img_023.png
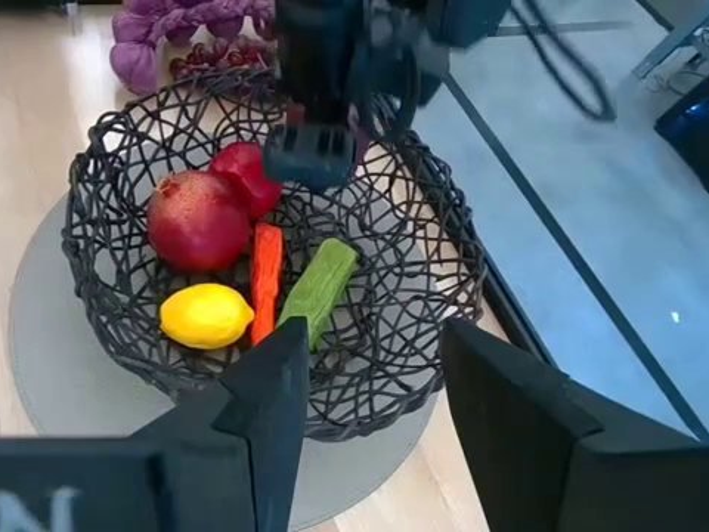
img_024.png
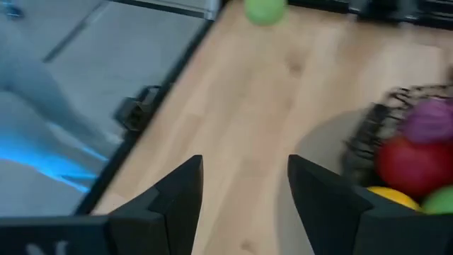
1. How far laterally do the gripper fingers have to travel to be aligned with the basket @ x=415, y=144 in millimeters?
right: 219 mm
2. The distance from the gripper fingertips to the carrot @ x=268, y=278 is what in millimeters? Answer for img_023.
296 mm
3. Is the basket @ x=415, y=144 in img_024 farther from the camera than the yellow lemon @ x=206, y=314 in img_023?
no
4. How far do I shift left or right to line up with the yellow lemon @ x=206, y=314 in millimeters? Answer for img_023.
left: 98 mm
